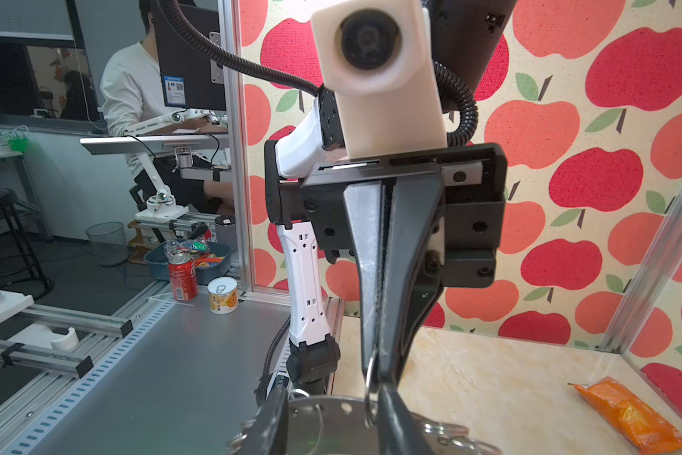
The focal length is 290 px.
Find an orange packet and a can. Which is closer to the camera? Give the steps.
Orange packet: pixel (639, 423), depth ≈ 52.1 cm
Can: pixel (182, 263), depth ≈ 77.5 cm
Depths: 52.1 < 77.5
Closer: orange packet
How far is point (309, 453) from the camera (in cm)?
10.5
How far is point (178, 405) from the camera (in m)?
0.546
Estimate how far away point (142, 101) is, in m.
1.325
